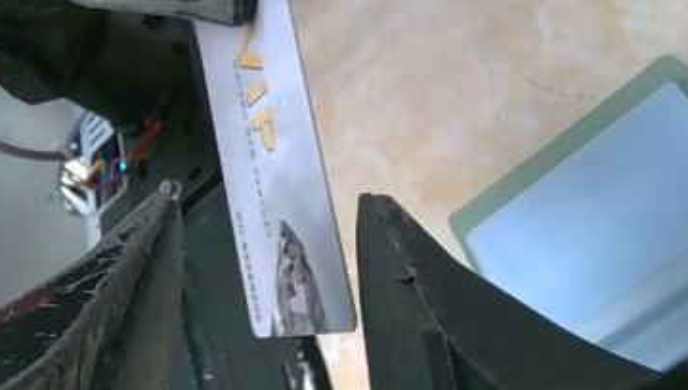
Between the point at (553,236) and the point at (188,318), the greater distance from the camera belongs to the point at (188,318).
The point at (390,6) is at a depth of 409 millimeters.
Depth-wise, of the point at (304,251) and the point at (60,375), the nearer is the point at (60,375).
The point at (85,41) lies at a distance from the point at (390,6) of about 171 millimeters.
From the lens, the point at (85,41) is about 444 millimeters away.
